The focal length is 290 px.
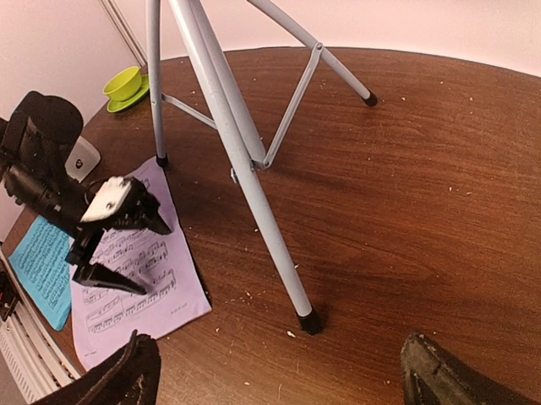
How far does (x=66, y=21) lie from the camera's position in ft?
1.814

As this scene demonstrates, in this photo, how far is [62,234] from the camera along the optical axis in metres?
0.426

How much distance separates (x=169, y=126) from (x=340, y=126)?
319 millimetres

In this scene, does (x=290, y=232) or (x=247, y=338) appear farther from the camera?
(x=290, y=232)

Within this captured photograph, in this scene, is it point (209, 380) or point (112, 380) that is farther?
point (209, 380)

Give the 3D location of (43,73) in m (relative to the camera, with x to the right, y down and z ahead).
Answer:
(-0.631, -0.347, 0.551)

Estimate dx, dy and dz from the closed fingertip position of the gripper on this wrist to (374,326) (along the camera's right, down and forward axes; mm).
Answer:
(88, 59, 141)

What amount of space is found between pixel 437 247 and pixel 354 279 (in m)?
0.092

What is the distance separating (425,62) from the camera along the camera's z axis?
1.399 ft

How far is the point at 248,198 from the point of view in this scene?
0.198 m

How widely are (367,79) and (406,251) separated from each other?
1.000 feet

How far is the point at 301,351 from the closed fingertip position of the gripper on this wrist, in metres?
0.169

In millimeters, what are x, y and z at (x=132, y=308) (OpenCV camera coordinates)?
(-175, 132, 306)

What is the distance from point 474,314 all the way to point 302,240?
0.638 ft

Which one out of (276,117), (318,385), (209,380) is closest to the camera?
(318,385)

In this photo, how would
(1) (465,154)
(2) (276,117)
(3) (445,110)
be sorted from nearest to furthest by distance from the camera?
(1) (465,154), (3) (445,110), (2) (276,117)

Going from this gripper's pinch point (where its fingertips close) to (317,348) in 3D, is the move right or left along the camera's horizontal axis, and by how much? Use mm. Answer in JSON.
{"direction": "right", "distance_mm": 37}

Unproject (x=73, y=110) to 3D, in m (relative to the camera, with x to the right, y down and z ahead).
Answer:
(-0.193, -0.087, 0.219)

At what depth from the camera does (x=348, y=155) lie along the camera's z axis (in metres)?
0.352

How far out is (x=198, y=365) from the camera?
0.251m

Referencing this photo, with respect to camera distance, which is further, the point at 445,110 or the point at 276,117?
the point at 276,117

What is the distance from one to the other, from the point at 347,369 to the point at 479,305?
5.45 inches

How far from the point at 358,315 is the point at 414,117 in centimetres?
27.7

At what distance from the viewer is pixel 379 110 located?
0.384m

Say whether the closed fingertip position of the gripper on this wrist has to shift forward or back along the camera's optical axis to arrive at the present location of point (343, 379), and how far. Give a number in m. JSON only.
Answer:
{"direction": "forward", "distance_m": 0.121}

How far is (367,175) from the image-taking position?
1.073ft

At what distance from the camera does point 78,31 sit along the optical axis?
23.52 inches
